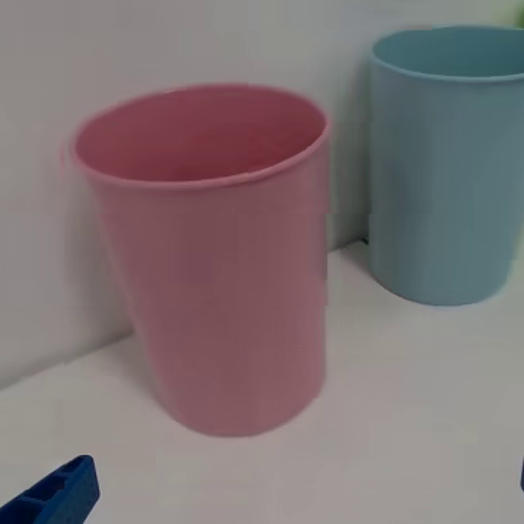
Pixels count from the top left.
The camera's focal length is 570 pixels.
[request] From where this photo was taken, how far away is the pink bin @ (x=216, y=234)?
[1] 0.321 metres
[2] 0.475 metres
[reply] [1]
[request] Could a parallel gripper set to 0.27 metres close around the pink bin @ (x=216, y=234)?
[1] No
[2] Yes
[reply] [2]
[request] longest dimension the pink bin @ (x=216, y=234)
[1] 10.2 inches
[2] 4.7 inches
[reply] [1]
